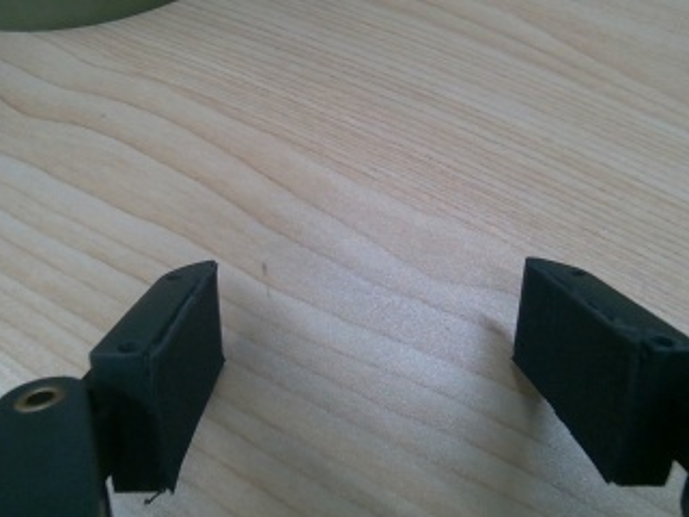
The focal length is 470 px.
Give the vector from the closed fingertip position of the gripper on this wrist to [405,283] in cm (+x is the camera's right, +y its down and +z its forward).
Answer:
(1.0, 0.0, 0.3)

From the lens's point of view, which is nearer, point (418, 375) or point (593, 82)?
point (418, 375)

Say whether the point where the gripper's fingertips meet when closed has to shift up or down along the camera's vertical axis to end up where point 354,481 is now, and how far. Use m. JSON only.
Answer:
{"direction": "down", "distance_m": 0.038}

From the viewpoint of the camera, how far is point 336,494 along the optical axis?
9.2 cm

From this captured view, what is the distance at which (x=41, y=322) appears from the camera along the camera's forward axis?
10.8 cm

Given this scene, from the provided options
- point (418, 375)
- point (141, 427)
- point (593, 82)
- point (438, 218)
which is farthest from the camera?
point (593, 82)

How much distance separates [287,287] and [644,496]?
80mm

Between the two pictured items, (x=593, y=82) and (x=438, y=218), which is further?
(x=593, y=82)

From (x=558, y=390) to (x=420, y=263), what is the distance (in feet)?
0.155

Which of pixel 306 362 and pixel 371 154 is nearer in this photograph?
pixel 306 362

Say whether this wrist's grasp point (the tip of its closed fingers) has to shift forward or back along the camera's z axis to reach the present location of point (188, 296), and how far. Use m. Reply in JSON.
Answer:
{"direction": "back", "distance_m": 0.035}

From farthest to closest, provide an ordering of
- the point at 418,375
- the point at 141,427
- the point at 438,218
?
the point at 438,218
the point at 418,375
the point at 141,427

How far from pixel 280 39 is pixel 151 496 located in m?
0.143

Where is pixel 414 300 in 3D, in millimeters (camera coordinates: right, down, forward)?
(17, 10, 113)

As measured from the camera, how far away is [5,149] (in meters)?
0.134

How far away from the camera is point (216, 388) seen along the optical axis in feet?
0.333

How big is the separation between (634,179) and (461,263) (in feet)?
0.194

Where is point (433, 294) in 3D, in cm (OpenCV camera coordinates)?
(2.2, 0.9, 11.4)

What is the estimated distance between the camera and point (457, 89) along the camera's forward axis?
151 millimetres

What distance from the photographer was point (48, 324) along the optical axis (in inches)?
4.23

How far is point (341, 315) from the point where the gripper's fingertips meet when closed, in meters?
0.009

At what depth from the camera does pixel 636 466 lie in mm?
67

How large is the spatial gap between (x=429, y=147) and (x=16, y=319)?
0.117 m

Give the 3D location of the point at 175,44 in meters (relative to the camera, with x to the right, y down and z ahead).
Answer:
(-0.059, -0.074, 0.160)

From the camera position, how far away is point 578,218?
12.7cm

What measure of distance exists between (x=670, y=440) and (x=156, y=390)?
70 millimetres

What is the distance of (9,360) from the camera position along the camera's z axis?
0.103m
